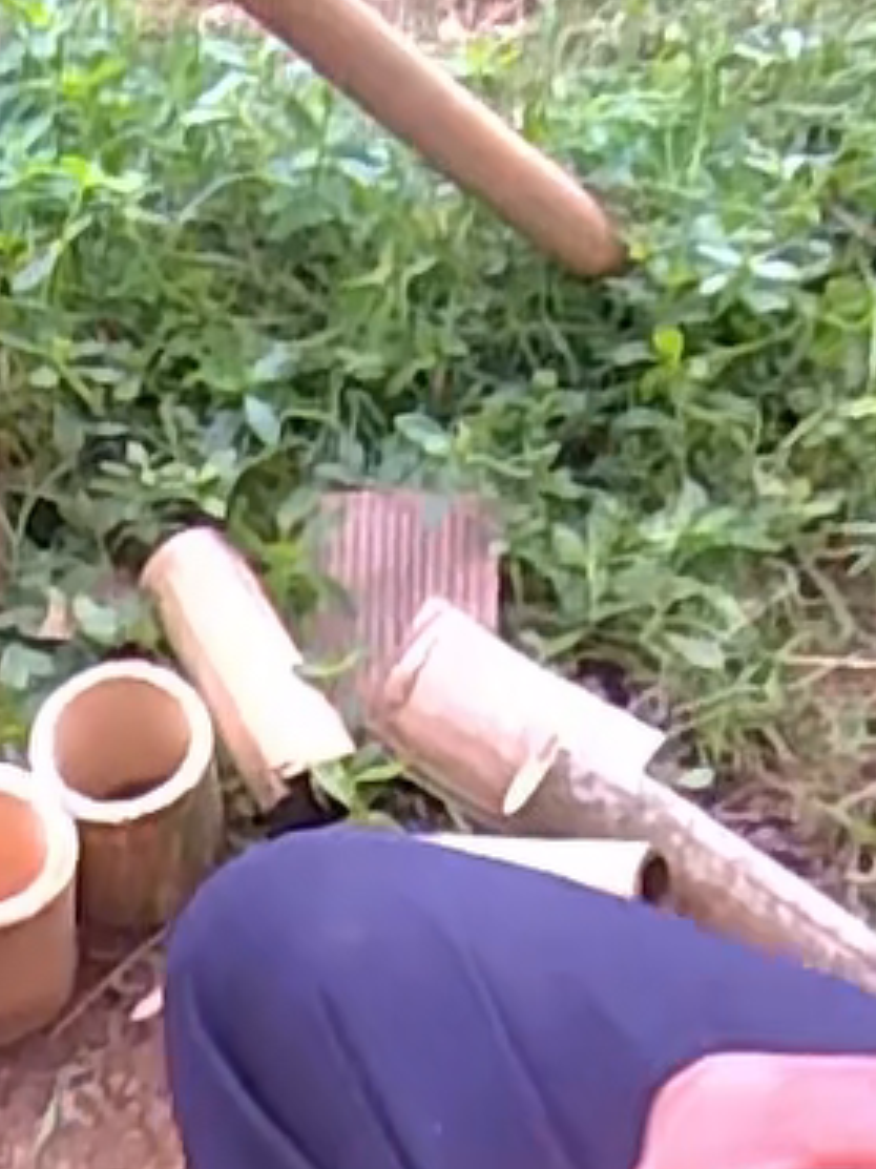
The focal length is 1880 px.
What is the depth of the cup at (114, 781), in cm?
86.9
